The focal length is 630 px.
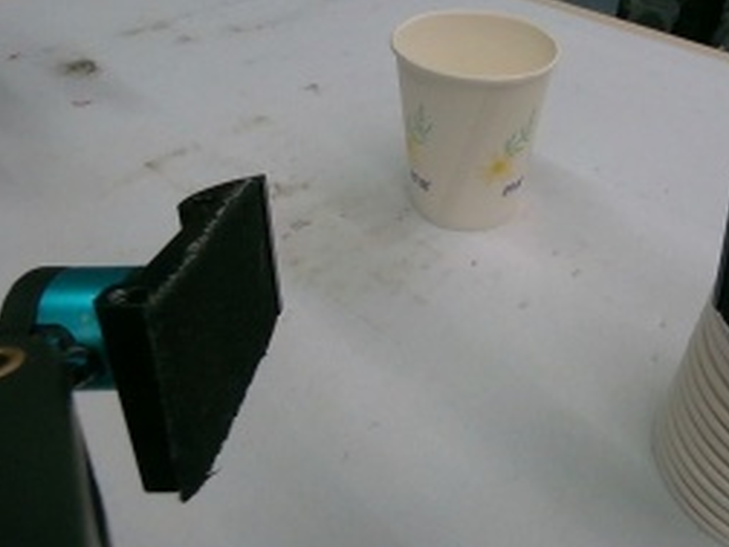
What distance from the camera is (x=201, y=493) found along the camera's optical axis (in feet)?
0.66

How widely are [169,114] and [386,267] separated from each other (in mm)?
189

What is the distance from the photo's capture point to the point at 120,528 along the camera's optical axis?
0.19 metres

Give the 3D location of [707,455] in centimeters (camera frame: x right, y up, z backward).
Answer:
(9.7, -5.2, -16.8)

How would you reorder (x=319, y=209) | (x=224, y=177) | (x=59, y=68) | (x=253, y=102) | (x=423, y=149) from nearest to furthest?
(x=423, y=149), (x=319, y=209), (x=224, y=177), (x=253, y=102), (x=59, y=68)

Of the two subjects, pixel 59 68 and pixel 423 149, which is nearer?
pixel 423 149

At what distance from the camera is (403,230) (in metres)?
0.29

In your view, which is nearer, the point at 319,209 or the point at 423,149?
the point at 423,149

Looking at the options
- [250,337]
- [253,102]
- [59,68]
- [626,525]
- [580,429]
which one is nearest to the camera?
[250,337]

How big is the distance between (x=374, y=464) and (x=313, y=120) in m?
0.23

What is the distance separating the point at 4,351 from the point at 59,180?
0.29m

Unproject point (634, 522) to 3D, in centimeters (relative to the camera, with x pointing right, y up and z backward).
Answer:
(8.1, -7.5, -18.1)

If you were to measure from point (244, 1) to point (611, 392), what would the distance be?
455mm

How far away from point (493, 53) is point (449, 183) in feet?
0.22

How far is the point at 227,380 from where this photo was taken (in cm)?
9.3

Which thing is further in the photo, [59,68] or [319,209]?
[59,68]

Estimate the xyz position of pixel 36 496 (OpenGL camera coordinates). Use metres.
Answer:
(-0.026, -0.018, -0.055)

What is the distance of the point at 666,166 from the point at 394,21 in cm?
26.0

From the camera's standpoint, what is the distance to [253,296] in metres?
0.10

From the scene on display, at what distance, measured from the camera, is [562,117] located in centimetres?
36.8

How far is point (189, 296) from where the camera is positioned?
0.273 feet

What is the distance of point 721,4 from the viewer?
151.9 cm

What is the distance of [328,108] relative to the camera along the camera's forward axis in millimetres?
385
